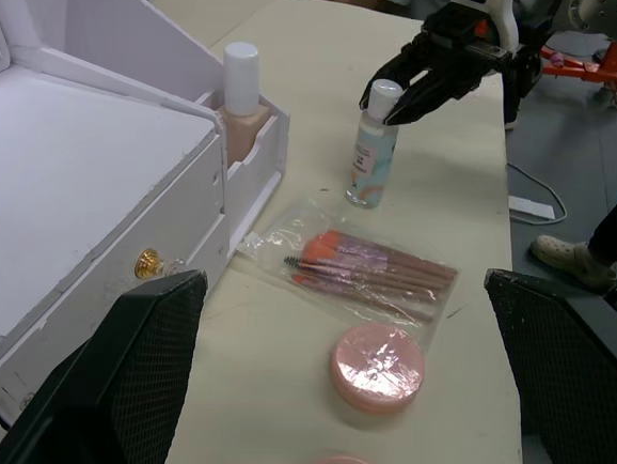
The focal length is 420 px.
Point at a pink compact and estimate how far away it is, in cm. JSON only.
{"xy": [378, 361], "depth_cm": 24.5}
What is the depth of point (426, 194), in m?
0.375
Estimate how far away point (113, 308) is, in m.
0.074
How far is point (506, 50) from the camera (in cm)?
29.7
